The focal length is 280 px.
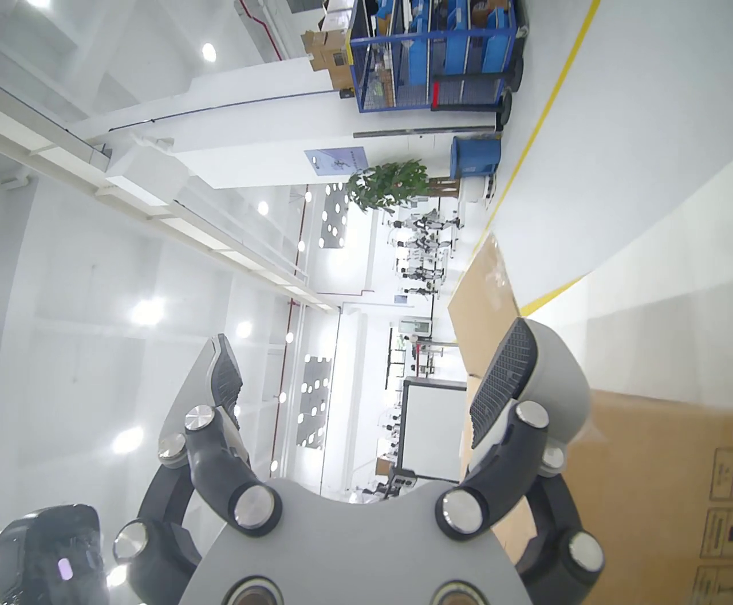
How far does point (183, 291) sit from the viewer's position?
14.986 feet

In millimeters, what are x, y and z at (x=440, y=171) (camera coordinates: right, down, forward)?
(949, -1659, 3439)

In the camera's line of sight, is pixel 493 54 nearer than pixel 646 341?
No

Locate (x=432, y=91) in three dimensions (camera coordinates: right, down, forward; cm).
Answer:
(69.7, -218.8, 276.1)

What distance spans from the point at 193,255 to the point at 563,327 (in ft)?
17.722

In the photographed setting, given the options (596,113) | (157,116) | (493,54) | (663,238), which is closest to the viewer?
(663,238)

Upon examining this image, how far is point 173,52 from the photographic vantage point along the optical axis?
3.850m

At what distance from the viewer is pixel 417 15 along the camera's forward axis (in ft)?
7.872

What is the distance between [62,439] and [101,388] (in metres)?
0.660

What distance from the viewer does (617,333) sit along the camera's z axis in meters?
0.355

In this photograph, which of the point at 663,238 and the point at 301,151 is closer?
the point at 663,238

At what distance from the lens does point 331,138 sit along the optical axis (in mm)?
3002

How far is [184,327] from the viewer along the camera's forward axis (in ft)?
15.064

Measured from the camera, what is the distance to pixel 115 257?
3.661 metres

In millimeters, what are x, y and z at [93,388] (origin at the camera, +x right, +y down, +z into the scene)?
(-3430, 1030, 3410)

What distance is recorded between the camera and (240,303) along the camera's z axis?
224.33 inches

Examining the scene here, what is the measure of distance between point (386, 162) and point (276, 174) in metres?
1.504

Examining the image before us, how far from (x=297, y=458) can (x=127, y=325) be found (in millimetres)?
4792

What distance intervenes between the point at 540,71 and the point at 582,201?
146.5 centimetres

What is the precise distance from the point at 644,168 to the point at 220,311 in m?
5.678

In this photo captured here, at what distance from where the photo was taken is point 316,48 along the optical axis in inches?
99.00

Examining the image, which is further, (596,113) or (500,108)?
(500,108)

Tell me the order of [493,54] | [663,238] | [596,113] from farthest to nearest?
[493,54] > [596,113] > [663,238]
